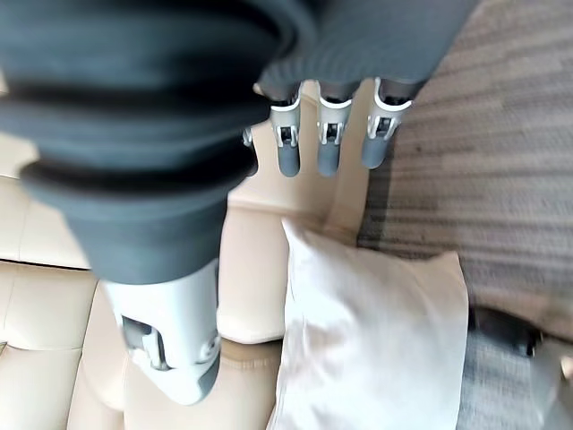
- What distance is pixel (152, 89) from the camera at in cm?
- 4.5 centimetres.
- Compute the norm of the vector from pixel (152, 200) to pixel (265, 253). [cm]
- 37.1 centimetres.
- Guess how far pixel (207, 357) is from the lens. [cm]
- 8.1 centimetres.
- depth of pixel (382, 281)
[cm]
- 41.4 centimetres.
